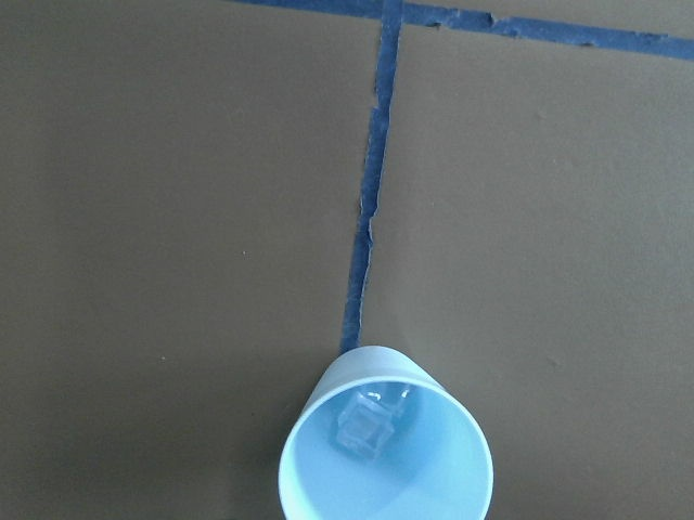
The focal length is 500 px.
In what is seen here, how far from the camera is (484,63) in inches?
9.74

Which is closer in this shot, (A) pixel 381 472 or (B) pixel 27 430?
(A) pixel 381 472

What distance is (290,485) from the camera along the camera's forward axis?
188mm

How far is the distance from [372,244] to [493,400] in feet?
0.34

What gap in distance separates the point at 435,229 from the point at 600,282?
89 mm

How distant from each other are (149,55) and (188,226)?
86 mm

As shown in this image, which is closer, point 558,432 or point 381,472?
point 381,472

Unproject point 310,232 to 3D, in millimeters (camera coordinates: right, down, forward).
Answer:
(-19, -13, 254)

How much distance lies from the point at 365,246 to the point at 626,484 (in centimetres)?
18.9

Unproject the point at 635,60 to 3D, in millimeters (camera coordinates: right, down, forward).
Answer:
(143, -98, 248)

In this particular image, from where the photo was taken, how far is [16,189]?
25.2 cm

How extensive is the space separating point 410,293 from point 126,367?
0.499ft

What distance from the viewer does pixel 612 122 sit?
250 millimetres

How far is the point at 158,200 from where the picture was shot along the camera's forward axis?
0.25 metres

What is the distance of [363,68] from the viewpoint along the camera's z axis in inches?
9.74

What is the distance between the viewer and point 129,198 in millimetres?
252

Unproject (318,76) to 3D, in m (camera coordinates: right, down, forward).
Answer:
(-0.015, -0.090, 0.248)

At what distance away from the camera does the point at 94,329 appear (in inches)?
10.16

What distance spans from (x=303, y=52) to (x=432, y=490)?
211 millimetres

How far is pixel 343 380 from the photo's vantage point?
18.7cm
